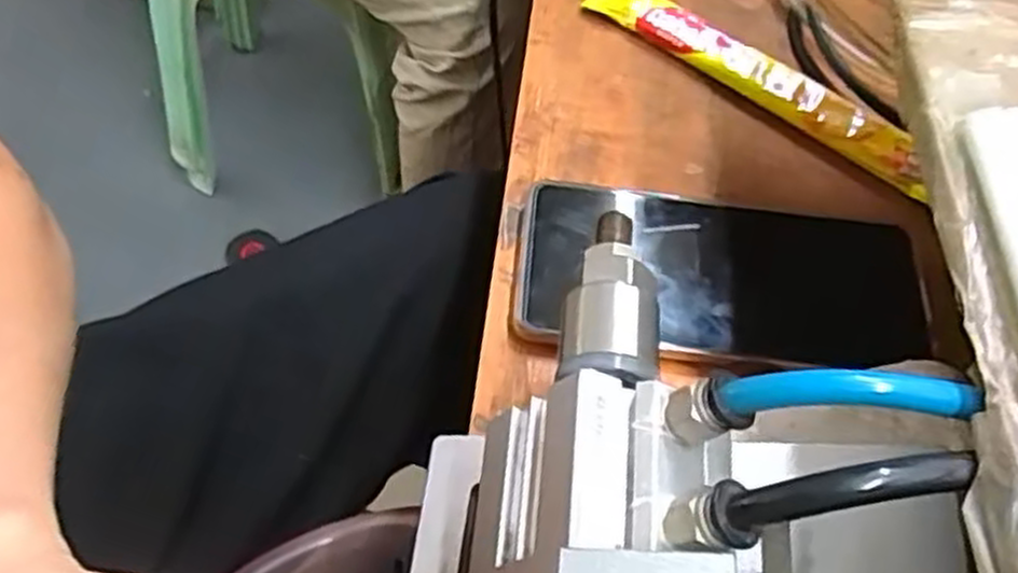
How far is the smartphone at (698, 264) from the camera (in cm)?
34.4
